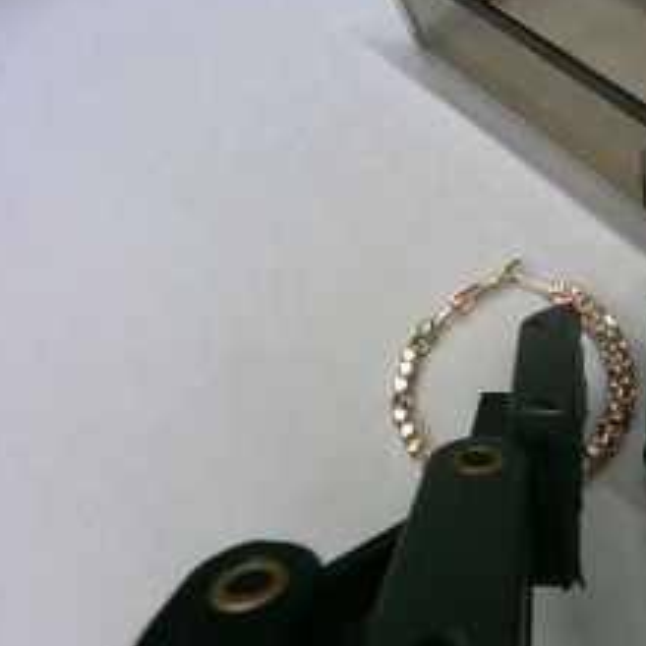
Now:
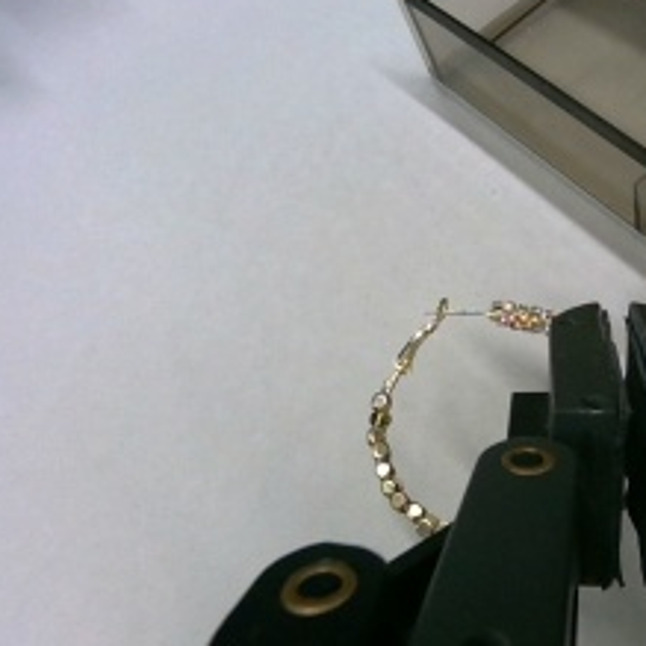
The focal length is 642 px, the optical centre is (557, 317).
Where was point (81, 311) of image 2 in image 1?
[32, 306]
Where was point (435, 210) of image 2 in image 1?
[420, 190]
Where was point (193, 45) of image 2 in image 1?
[158, 17]
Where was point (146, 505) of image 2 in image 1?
[99, 523]
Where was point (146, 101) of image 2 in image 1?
[107, 78]
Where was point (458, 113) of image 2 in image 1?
[445, 83]
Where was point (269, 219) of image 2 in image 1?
[239, 203]
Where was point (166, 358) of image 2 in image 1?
[124, 357]
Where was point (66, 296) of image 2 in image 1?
[17, 290]
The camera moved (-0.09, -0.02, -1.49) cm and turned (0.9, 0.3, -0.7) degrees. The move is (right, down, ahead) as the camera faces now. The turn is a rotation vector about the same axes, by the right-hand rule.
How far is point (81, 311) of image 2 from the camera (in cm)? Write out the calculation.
Match in image 1: (32, 306)
Lens distortion: small
Corrected for the turn = (32, 306) rotated by (-0.9, -0.3, 0.7) degrees = (27, 310)
Disparity in x = 27 - 81 = -54 px
Pixels from centre = 27 - 557 = -530 px
Depth = (focal length * move right - pixels from centre * move ahead) / disparity = (642 * (-0.09) - (-530) * (-1.49)) / (-54) = (-57.78 - 789.7) / (-54) = -847.48 / (-54) = 15.7 cm
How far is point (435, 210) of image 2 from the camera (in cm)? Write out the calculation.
Match in image 1: (420, 190)
Lens distortion: small
Corrected for the turn = (420, 190) rotated by (-0.9, -0.3, 0.7) degrees = (418, 199)
Disparity in x = 418 - 435 = -17 px
Pixels from centre = 418 - 557 = -139 px
Depth = (focal length * move right - pixels from centre * move ahead) / disparity = (642 * (-0.09) - (-139) * (-1.49)) / (-17) = (-57.78 - 207.11) / (-17) = -264.89 / (-17) = 15.6 cm
